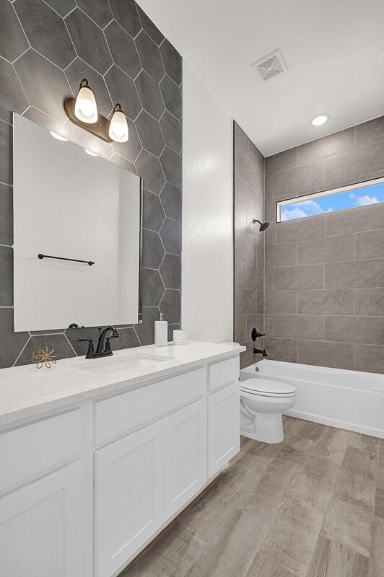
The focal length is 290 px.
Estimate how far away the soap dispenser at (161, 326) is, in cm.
185.6
